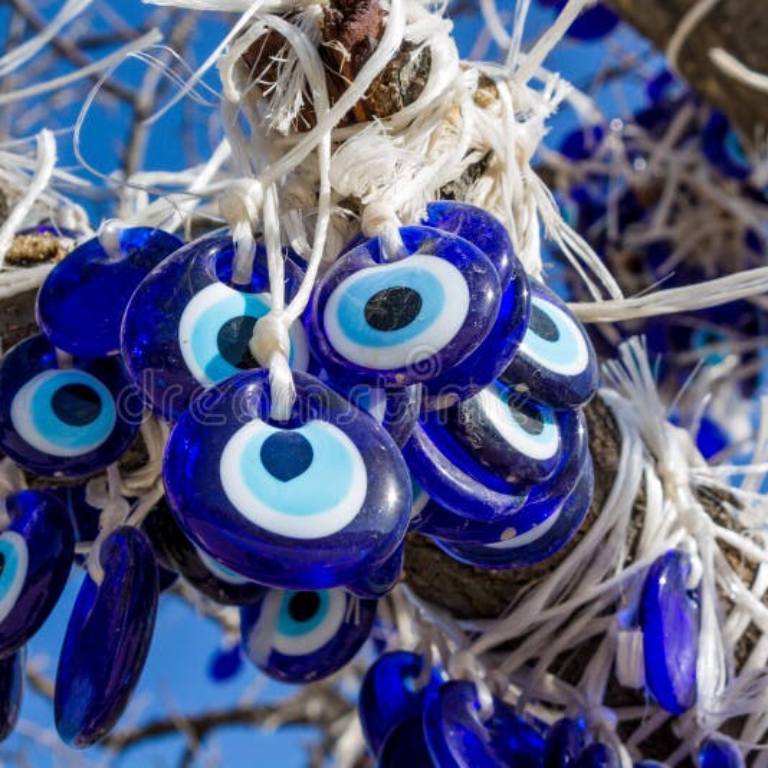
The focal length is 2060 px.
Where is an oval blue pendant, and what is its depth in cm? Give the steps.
Position in the image: (286, 483)
Edges: (171, 437), (404, 529)
Size in the image = sqrt((404 - 171)^2 + (529 - 437)^2) = 251 px
Actual size ≈ 4.4 cm
Distance = focal length * actual size / size in the image = 2060 * 4.4 / 251 = 36.1 cm
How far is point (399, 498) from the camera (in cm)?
36.7
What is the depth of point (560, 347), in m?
0.412
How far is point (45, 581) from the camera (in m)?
0.440
